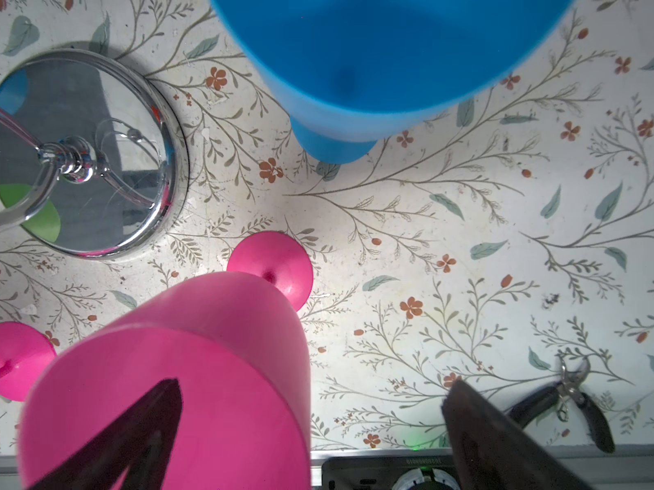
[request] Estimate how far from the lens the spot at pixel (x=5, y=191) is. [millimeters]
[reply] 196 millimeters
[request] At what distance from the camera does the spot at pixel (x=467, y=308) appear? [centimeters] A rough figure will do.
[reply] 25 centimeters
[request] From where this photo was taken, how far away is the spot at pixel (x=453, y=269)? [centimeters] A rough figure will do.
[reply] 24 centimeters
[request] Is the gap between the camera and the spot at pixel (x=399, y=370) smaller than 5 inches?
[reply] nope
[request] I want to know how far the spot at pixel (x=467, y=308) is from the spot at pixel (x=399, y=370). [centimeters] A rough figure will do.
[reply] 8 centimeters
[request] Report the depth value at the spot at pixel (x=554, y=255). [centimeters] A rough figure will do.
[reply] 24 centimeters
